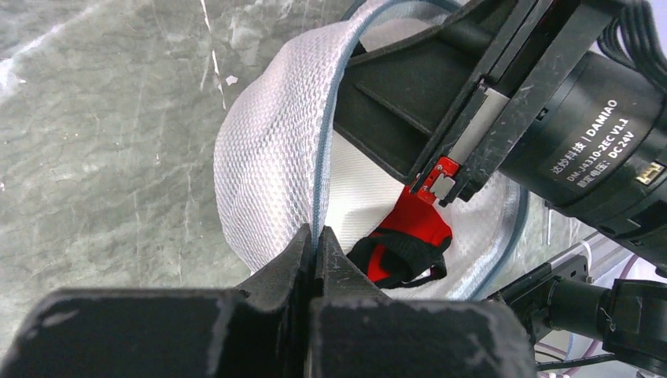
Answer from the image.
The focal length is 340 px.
Prompt: Determine whether pixel (146, 177) is located at a distance greater than 11 centimeters from the camera.
Response: yep

Prompt: Could you check which is nearer to the camera, pixel (523, 240) or pixel (390, 83)?
Response: Should be pixel (390, 83).

Prompt: Camera-wise, pixel (324, 175) or pixel (563, 327), which is closer?
Response: Pixel (324, 175) is closer.

Prompt: Using depth, how far is pixel (563, 327) from pixel (335, 39)? A rough figure will do.
Response: roughly 47 centimeters

